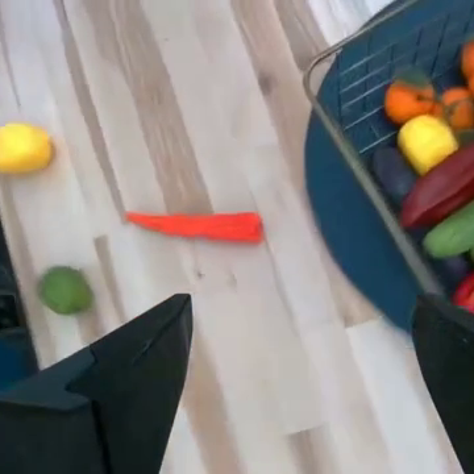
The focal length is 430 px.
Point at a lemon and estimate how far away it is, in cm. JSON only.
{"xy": [427, 140], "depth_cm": 36.9}
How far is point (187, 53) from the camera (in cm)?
46.1
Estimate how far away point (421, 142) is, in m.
0.370
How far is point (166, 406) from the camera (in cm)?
8.6
